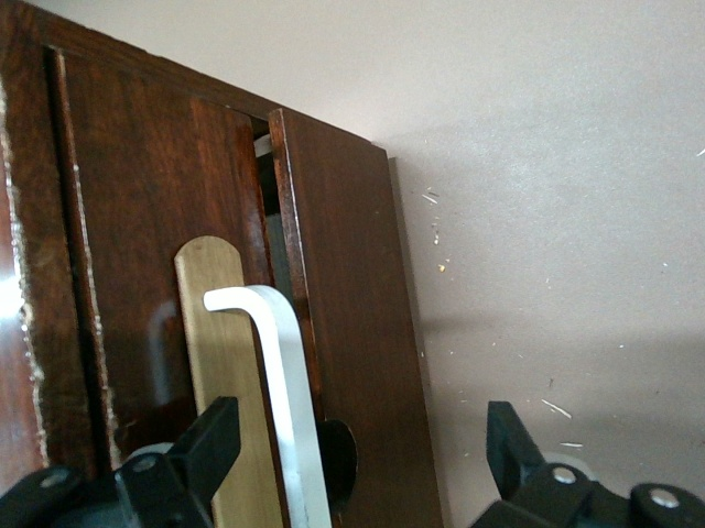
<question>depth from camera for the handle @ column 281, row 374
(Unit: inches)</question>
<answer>5.5 in</answer>
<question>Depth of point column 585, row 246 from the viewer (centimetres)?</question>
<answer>22.9 cm</answer>
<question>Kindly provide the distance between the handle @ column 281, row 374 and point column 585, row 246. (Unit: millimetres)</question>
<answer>179 mm</answer>
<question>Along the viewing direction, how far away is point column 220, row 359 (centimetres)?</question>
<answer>15.1 cm</answer>
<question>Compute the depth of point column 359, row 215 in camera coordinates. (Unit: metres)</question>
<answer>0.236 m</answer>
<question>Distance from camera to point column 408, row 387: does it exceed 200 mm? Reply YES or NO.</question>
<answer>YES</answer>
